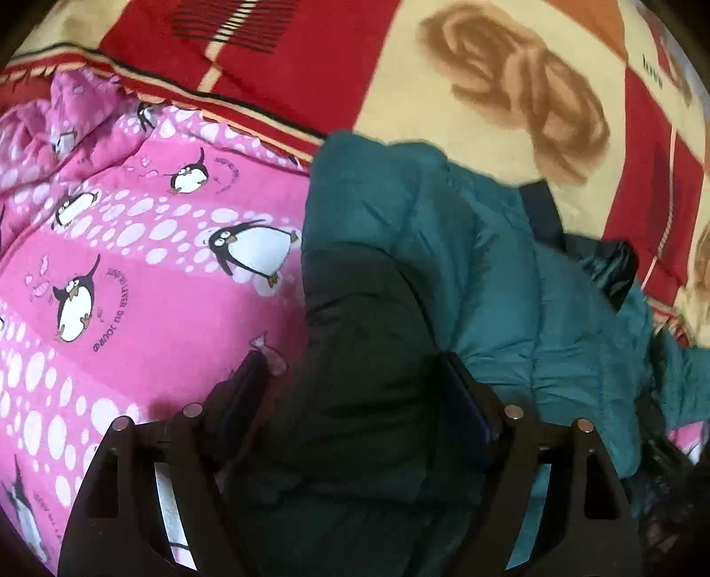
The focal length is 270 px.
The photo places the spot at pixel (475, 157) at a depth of nineteen centimetres.
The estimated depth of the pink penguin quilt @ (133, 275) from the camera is twelve centimetres.
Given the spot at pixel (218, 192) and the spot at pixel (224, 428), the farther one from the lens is the spot at pixel (218, 192).
